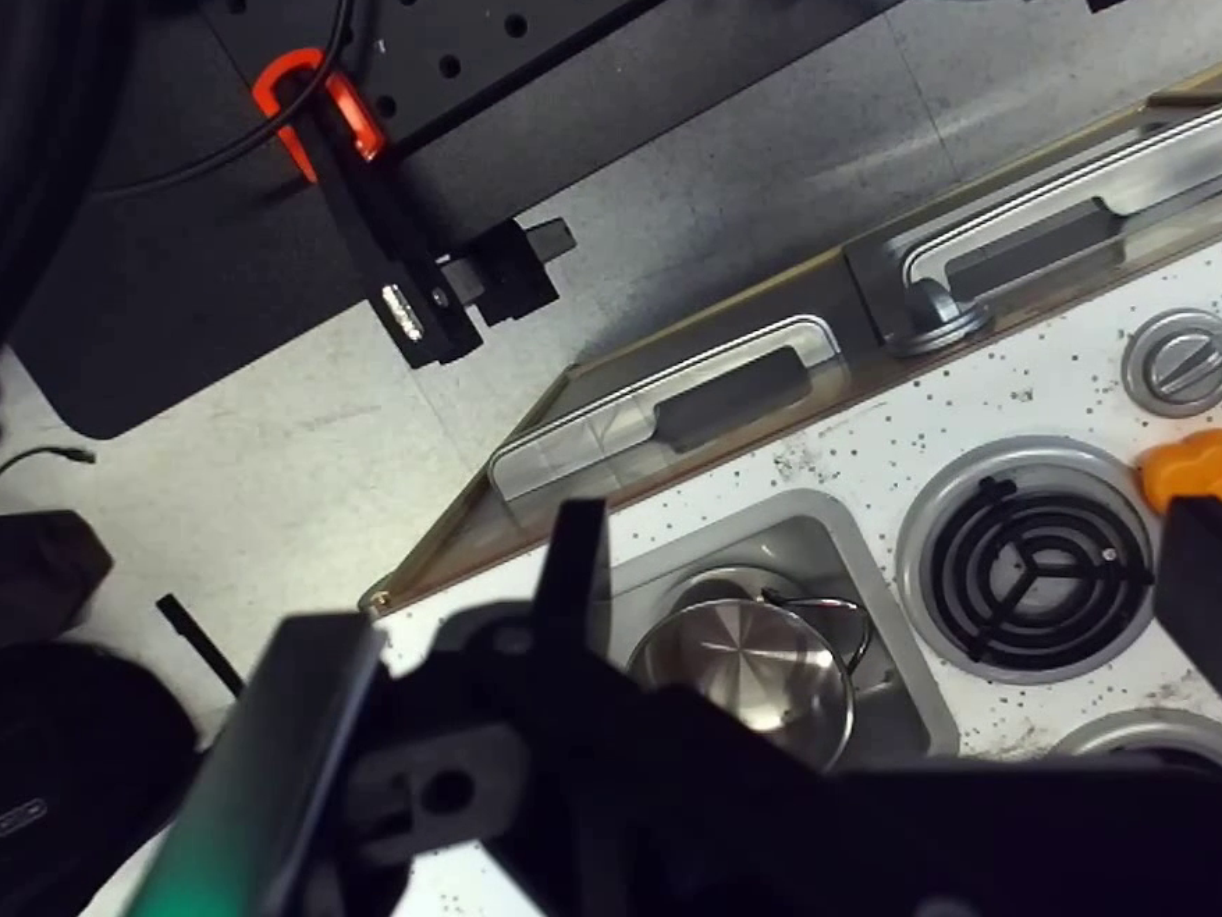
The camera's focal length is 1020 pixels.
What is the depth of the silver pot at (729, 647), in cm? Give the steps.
Physical span ~ 11.2 cm
Opposite edges: (676, 610), (853, 694)
Span in pixels = sqrt((853 - 676)**2 + (694 - 610)**2) = 196 px
Depth = focal length * physical span / span in pixels = 1020 * 11.2 / 196 = 58.3 cm
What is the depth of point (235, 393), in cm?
118.1
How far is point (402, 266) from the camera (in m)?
0.33
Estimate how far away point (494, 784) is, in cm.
9.9
